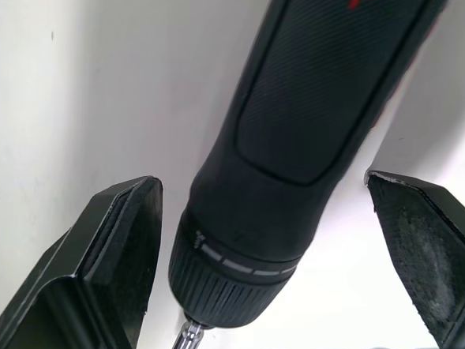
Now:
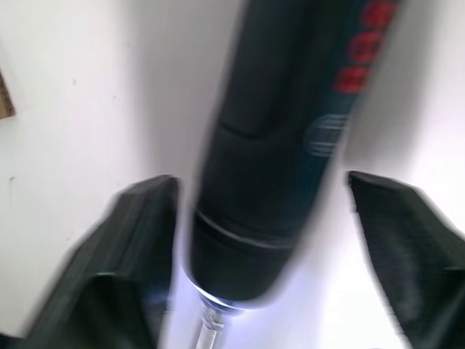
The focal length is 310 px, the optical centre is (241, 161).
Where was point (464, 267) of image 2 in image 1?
on the gripper
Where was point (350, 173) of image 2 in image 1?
on the gripper
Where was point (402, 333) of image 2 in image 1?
on the gripper
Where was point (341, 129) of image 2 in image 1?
moved
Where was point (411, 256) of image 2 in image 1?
on the gripper
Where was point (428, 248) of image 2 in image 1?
on the gripper
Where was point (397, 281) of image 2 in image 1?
on the gripper
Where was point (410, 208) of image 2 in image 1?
on the gripper
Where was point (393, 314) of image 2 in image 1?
on the gripper
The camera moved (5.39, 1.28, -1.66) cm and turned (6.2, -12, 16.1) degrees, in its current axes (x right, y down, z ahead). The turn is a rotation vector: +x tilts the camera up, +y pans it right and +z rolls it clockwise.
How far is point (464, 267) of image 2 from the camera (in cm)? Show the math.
Same point in image 1: it moves with the camera, so can't triangulate
Depth ≈ 6.0 cm
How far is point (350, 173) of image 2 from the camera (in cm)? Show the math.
Same point in image 1: it moves with the camera, so can't triangulate
Depth ≈ 9.4 cm
